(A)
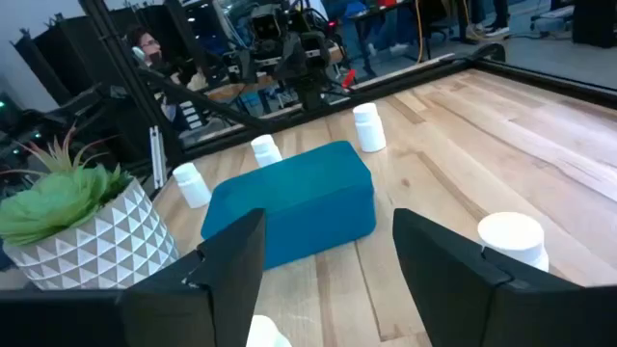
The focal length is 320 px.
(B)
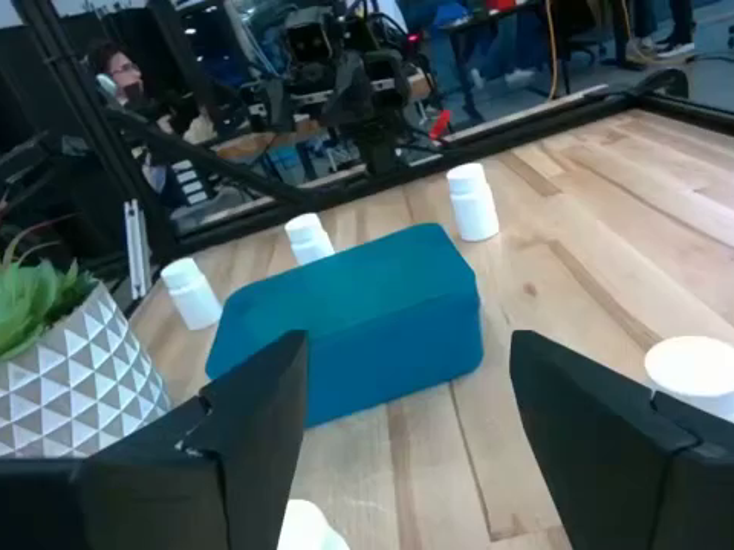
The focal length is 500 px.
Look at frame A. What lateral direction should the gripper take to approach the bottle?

Left

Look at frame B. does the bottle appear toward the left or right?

Left

